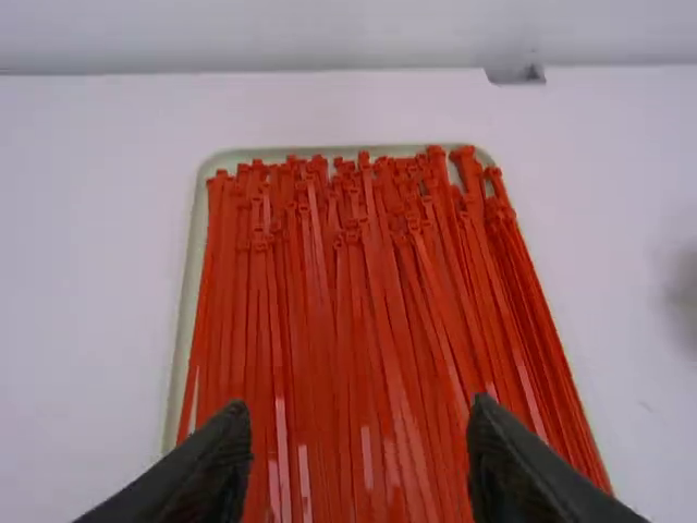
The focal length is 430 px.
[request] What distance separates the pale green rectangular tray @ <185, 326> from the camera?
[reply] About 0.293 metres.
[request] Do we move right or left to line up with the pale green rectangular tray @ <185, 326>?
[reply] Left.
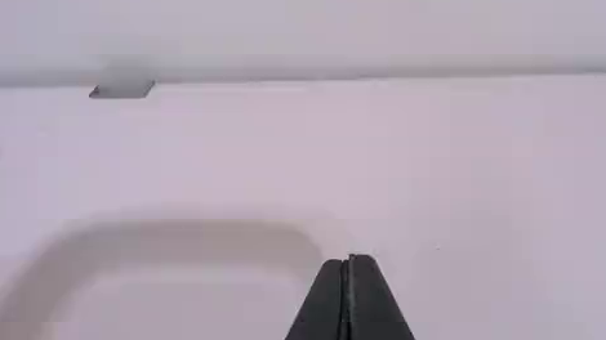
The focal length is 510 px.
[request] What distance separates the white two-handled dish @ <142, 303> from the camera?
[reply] About 0.317 metres.
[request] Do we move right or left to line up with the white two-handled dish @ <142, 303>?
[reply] Left.
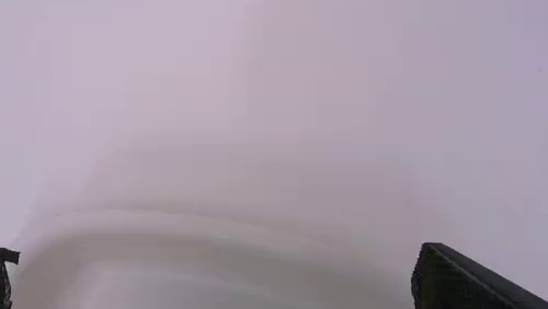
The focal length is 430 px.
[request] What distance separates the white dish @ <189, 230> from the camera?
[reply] About 0.178 metres.
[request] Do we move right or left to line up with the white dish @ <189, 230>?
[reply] Left.
